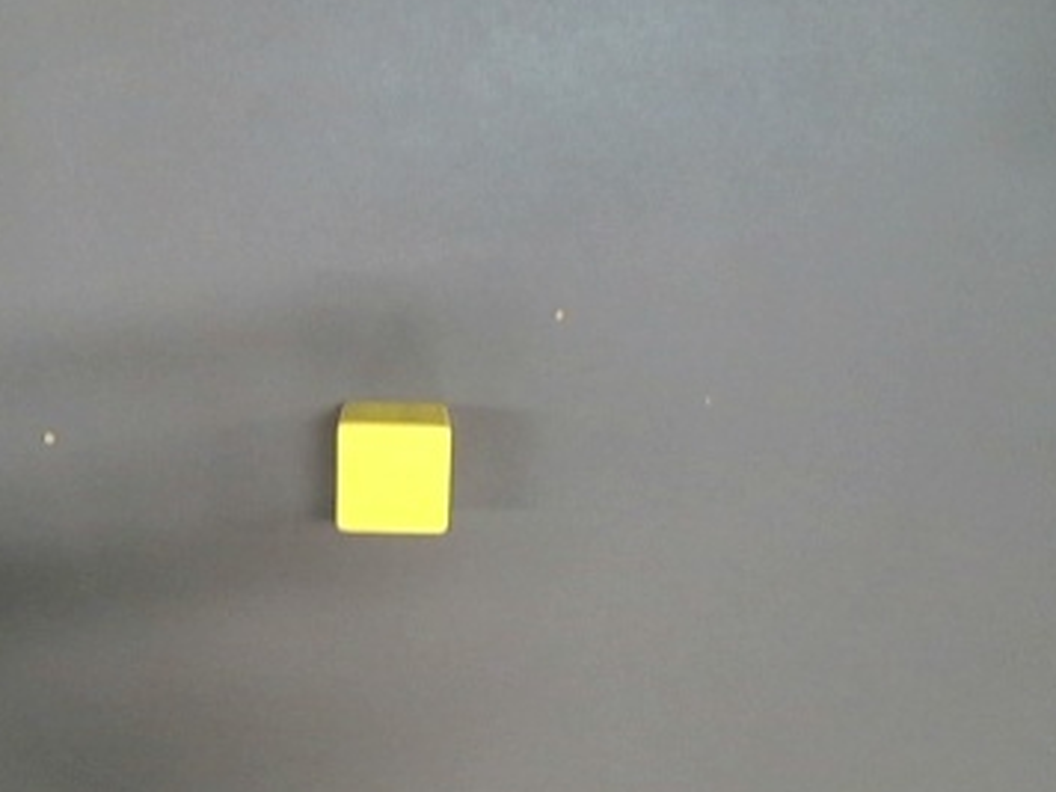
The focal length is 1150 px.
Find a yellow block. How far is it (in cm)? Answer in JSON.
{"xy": [393, 470], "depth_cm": 50.8}
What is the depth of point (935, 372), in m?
0.540
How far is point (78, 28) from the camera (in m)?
0.500
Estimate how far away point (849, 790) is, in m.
0.598
